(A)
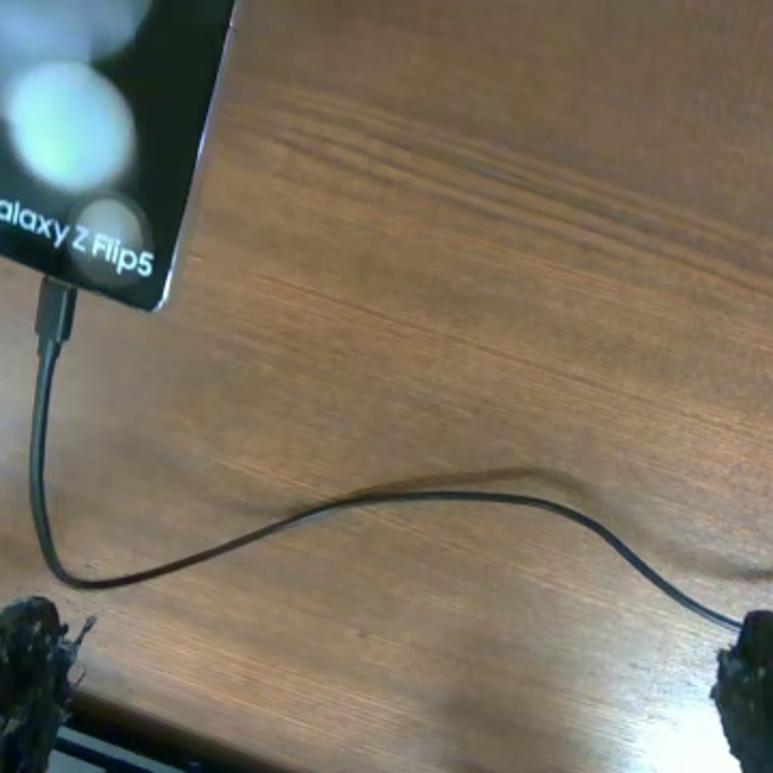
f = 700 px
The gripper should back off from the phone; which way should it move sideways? Right.
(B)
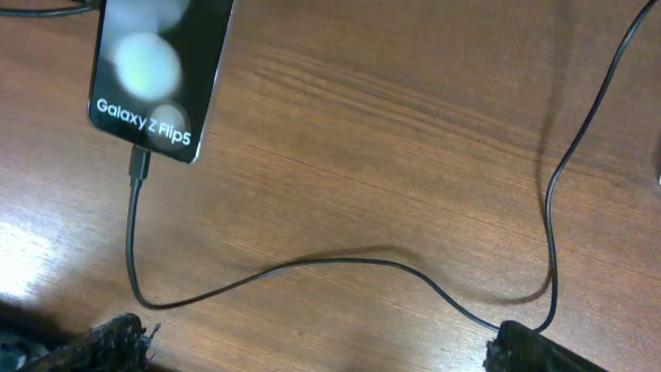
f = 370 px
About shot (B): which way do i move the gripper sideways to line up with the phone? Left.
